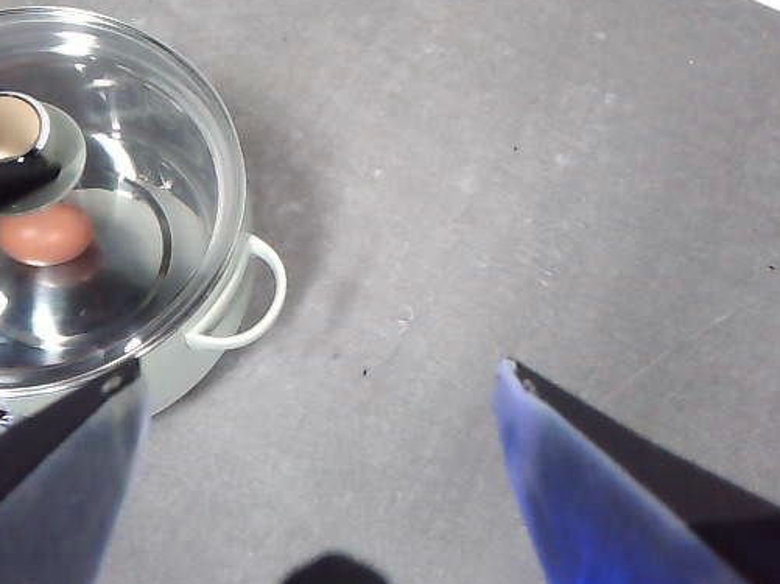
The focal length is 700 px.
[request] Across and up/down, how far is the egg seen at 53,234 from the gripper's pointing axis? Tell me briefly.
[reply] Move 17 centimetres to the left and 8 centimetres down.
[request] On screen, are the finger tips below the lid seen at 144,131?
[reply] Yes.
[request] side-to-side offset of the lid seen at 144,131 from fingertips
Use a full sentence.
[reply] The side-to-side move that centers the gripper on the lid seen at 144,131 is 12 centimetres to the left.
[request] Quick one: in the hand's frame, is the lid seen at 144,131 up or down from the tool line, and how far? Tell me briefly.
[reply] It's 3 centimetres down in the gripper's frame.
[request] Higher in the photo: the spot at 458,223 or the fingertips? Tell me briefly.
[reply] In the photo, the spot at 458,223 appears higher than the fingertips.
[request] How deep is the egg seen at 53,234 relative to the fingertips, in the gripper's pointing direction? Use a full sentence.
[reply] Ignoring sideways offset, the egg seen at 53,234 is ahead of the fingertips along the gripper's pointing direction by 29 centimetres.
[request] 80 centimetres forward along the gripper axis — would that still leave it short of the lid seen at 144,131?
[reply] No.
